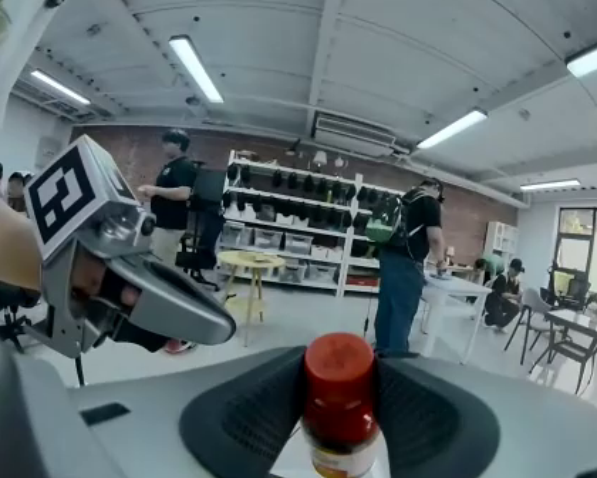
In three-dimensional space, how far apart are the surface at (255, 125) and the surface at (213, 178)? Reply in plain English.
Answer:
Around 1.2 meters.
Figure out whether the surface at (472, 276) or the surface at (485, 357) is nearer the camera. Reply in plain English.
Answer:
The surface at (485, 357) is nearer the lens.
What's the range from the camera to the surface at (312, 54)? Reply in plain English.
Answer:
I'd say 1.9 meters.
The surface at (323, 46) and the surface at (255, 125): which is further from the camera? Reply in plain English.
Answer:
The surface at (255, 125) is deeper.
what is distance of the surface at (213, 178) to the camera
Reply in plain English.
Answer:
Roughly 3.4 meters.
